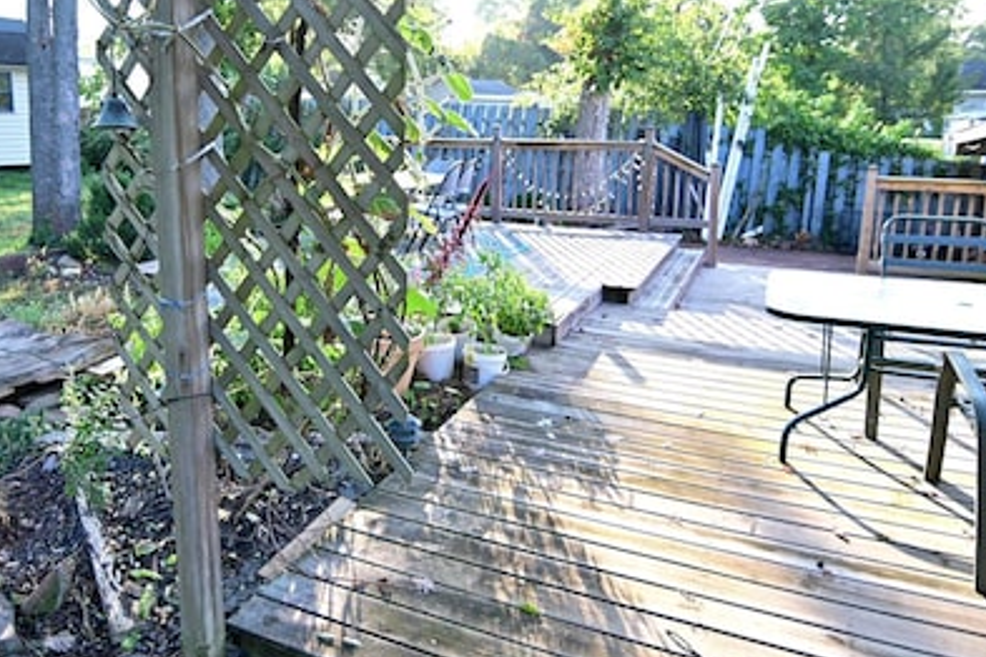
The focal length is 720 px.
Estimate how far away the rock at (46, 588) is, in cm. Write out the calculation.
Edges: (74, 561), (25, 616)
True size ≈ 19.8 cm
Size in pixels = √((74 - 25)² + (616 - 561)²) = 74 px
Depth = focal length · true size / size in pixels = 720 · 19.8 / 74 = 192.6 cm
